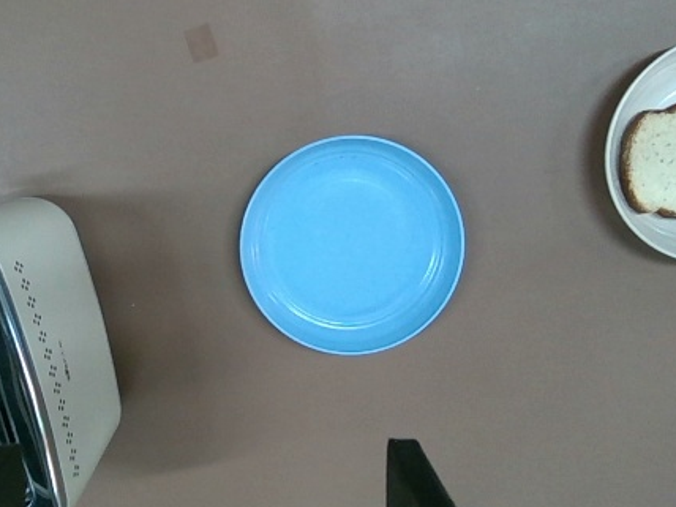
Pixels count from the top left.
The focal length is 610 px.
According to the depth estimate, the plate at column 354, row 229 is 22 inches from the camera.
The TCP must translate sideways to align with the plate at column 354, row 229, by 4 inches right.
